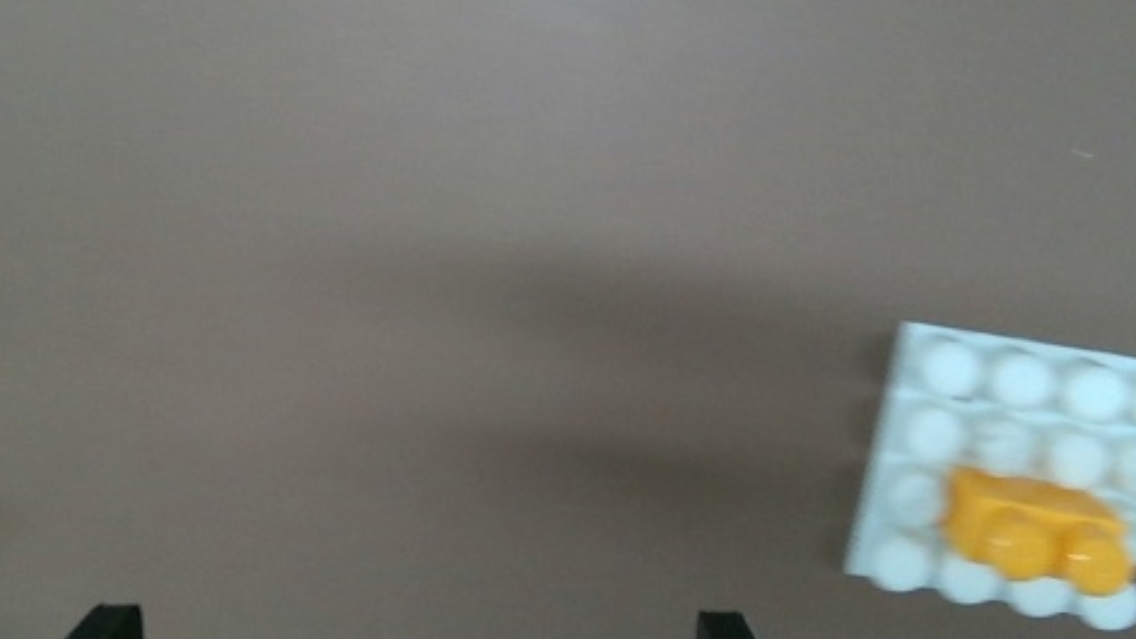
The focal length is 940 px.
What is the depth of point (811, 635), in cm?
46.9
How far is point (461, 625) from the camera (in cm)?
49.1
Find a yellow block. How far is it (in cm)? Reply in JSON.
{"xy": [1031, 529], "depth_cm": 39.8}
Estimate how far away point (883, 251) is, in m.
0.426
